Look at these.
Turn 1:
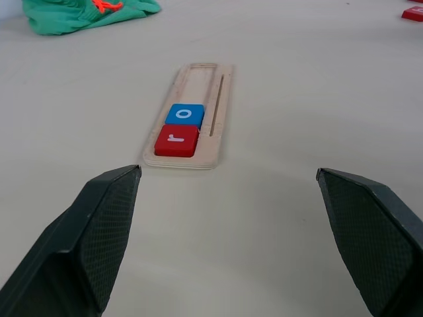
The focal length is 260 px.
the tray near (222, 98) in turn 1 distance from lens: 27.9 centimeters.
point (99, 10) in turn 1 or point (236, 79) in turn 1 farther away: Point (99, 10) in turn 1.
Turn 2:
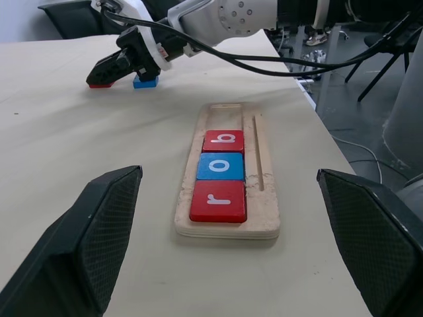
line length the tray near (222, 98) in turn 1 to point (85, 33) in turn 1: 39.3 centimeters.
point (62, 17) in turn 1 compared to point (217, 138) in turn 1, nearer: Point (217, 138) in turn 1.
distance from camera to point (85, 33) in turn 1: 50.9 centimeters.
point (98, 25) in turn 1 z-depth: 52.0 centimeters.
